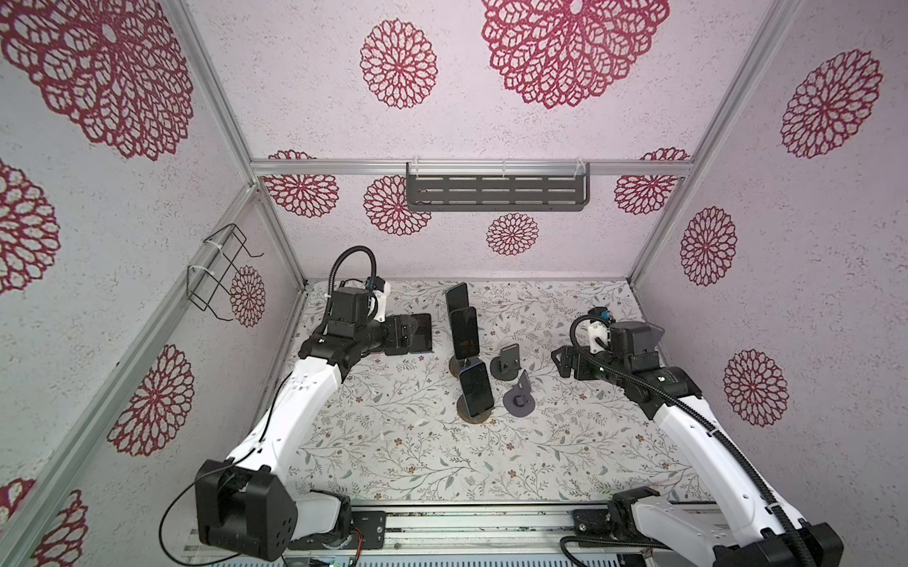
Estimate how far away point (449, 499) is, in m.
0.80
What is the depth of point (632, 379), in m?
0.54
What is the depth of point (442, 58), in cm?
77.4
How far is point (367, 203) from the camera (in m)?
1.05
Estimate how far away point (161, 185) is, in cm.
68.1
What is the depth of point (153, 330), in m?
0.64
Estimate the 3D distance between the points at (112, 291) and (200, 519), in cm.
41.8
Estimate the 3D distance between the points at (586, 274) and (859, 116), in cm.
73.8
